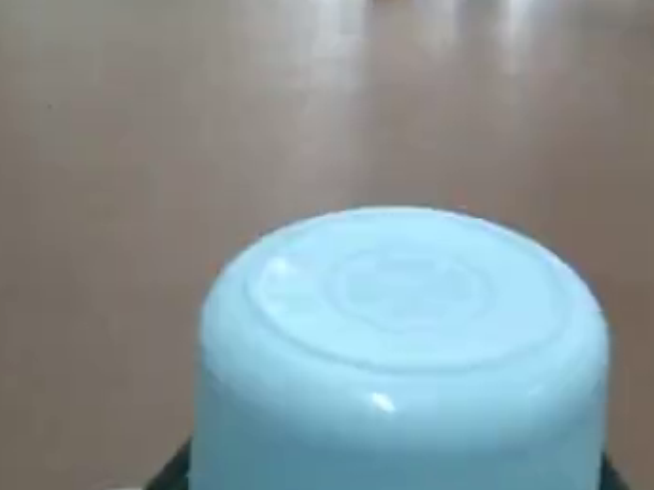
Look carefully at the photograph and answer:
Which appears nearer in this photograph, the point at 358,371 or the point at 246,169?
the point at 358,371

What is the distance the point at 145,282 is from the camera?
0.886 ft

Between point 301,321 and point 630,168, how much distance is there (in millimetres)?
333

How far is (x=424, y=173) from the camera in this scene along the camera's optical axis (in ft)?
1.20

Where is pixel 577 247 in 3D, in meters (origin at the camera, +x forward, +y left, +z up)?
(0.294, -0.103, -0.001)

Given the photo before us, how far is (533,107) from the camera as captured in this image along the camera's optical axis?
475mm

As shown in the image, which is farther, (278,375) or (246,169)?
(246,169)

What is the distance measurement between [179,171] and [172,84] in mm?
154

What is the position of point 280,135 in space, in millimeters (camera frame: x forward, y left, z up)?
(412, 25, 60)

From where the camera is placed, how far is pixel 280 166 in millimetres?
371

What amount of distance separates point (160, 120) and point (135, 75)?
0.344 ft

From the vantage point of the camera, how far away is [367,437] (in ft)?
0.26

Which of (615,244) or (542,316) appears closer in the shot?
(542,316)

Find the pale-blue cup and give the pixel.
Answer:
[402,418]

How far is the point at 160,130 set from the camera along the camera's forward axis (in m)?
0.42

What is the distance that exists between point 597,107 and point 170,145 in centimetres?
28.0

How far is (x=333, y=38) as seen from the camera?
25.45 inches

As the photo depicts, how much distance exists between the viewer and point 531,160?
15.17 inches
